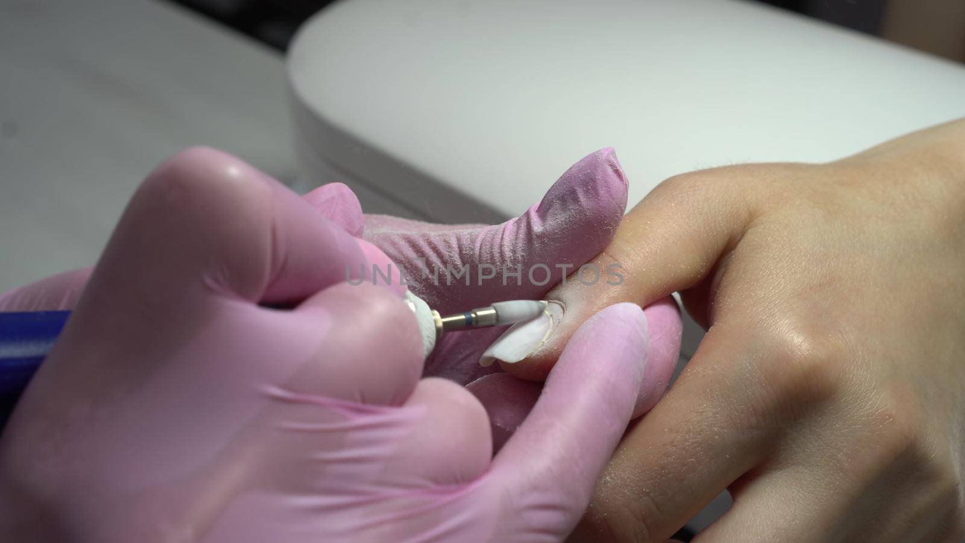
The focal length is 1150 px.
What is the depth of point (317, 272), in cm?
13.9
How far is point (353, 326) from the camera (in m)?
0.134
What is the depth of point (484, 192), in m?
0.202
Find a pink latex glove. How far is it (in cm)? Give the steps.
Position in the image: (511, 247)
Endpoints: (306, 197), (677, 308)
Size in pixels = sqrt((677 - 306)^2 + (308 - 197)^2) = 387 px
Physical size: about 5.6 cm
Distance = focal length * physical size / size in pixels = 1150 * 5.6 / 387 = 16.6 cm
